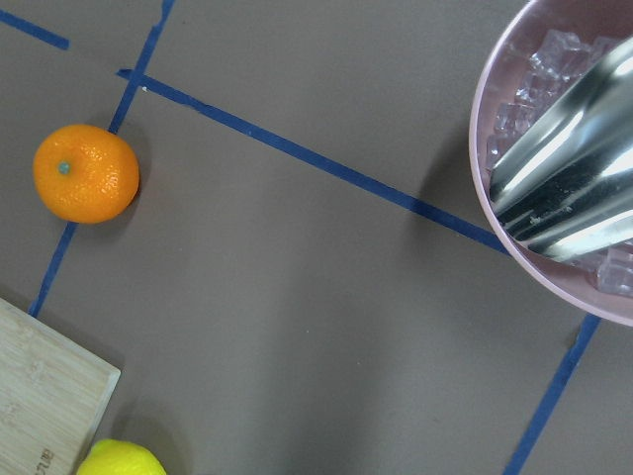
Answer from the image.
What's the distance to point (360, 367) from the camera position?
approx. 353 millimetres
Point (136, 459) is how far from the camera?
approx. 352 millimetres
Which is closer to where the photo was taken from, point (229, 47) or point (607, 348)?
point (607, 348)
